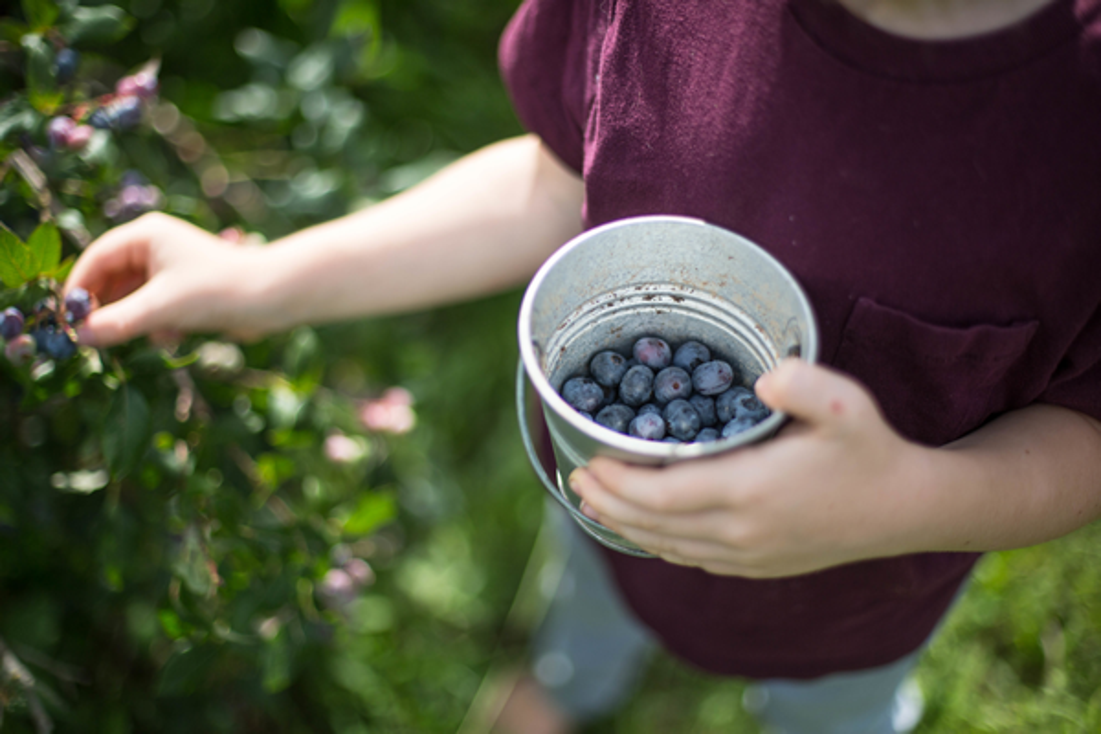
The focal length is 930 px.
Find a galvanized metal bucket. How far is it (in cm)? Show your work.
Location: (637, 305)
Edges: (520, 419), (766, 254)
Apparent span = sqrt((766 - 520)**2 + (419 - 254)**2) = 296 px
True span ~ 12.4 cm
Depth = focal length * true span / apparent span = 930 * 12.4 / 296 = 39.0 cm
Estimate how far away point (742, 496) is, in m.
0.327
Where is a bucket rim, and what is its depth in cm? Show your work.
Location: (624, 439)
Edges: (522, 340), (815, 358)
Apparent span = sqrt((815 - 522)**2 + (358 - 340)**2) = 294 px
True span ~ 10.4 cm
Depth = focal length * true span / apparent span = 930 * 10.4 / 294 = 32.9 cm
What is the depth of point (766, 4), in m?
0.380
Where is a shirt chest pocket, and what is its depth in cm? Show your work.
Location: (931, 369)
Edges: (837, 351), (1008, 386)
Apparent span = sqrt((1008 - 837)**2 + (386 - 351)**2) = 175 px
True span ~ 7.6 cm
Depth = focal length * true span / apparent span = 930 * 7.6 / 175 = 40.4 cm
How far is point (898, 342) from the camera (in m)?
0.395
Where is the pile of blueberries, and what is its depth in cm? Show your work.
Location: (665, 393)
Edges: (564, 384), (769, 411)
Apparent span = sqrt((769 - 564)**2 + (411 - 384)**2) = 207 px
True span ~ 8.9 cm
Depth = focal length * true span / apparent span = 930 * 8.9 / 207 = 40.0 cm
